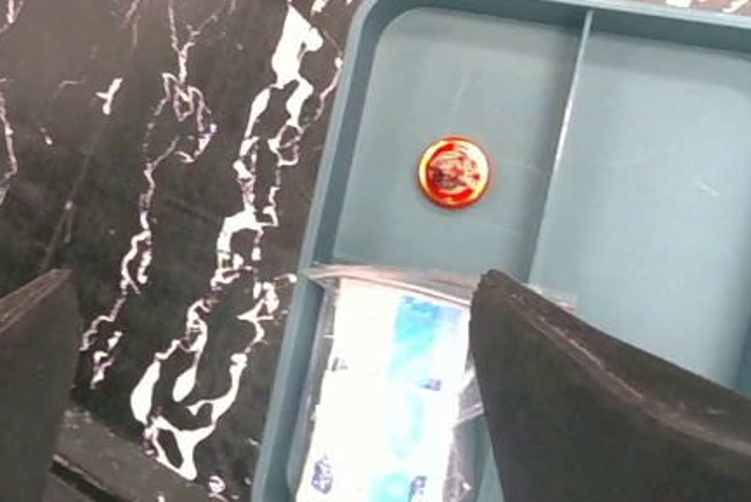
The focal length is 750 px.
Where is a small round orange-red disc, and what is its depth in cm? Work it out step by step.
Pixel: (451, 164)
Edge pixels: (418, 171), (489, 171)
Apparent size = 489 − 418 = 71 px
True size ≈ 2.5 cm
Depth = focal length × true size / apparent size = 750 × 2.5 / 71 = 26.4 cm
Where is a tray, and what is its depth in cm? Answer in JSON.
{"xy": [651, 113], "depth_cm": 26.3}
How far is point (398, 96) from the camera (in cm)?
28.9
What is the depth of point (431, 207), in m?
0.28
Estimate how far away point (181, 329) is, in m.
0.32
